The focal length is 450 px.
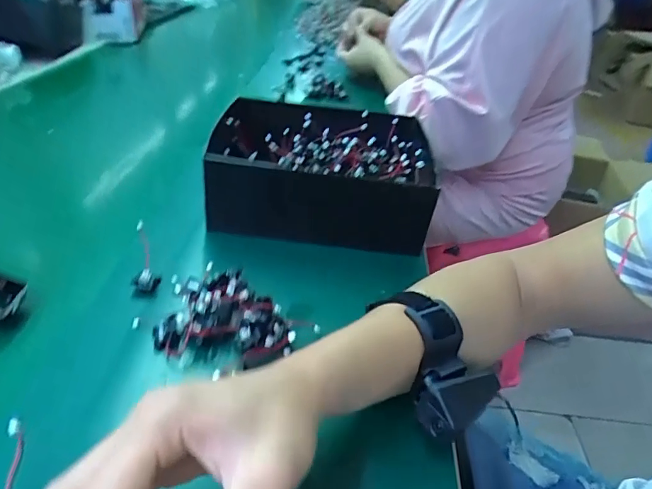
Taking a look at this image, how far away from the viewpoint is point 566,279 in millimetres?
361

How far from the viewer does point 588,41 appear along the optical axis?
29.24 inches

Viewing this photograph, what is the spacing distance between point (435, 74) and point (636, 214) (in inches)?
20.83

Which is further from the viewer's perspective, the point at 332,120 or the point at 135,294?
the point at 332,120

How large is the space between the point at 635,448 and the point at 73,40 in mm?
1810

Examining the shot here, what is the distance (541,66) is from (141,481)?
2.478ft

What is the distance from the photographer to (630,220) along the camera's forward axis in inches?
11.28

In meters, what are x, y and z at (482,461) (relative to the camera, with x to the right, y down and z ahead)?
(0.138, 0.192, 0.402)

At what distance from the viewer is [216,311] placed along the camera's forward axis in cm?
36.5

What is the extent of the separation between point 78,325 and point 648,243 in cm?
122.7

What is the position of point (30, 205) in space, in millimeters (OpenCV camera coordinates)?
(-741, -98, 1130)

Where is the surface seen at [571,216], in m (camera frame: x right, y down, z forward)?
(0.735, -0.082, 1.360)

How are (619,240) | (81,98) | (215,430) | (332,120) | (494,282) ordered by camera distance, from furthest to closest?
1. (81,98)
2. (332,120)
3. (494,282)
4. (619,240)
5. (215,430)

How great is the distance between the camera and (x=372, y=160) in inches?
20.06

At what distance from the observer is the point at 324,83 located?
88.3cm

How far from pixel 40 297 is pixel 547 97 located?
1219 mm

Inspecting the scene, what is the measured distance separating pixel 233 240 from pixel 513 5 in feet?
1.60

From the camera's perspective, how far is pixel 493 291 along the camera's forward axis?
366mm

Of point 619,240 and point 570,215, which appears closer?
point 619,240

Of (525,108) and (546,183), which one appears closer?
(525,108)

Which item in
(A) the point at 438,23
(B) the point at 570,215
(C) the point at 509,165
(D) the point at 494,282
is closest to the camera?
(D) the point at 494,282

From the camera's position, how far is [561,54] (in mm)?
708

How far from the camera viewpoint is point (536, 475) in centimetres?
40.2
